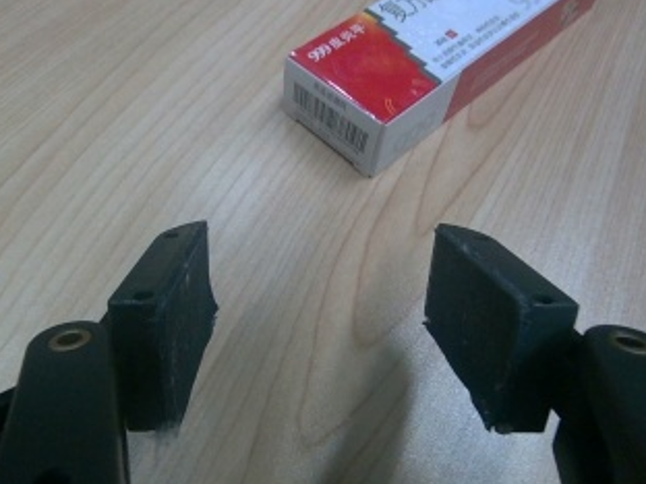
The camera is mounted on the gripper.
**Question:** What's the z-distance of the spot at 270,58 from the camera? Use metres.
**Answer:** 0.171 m

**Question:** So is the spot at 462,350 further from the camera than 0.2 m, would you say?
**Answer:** No

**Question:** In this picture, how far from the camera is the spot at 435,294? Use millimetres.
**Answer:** 98 mm

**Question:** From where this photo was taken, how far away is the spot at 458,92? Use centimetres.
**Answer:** 14.9 cm

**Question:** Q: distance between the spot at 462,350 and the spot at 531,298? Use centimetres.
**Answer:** 2.1 cm

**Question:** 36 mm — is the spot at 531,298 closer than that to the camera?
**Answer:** No

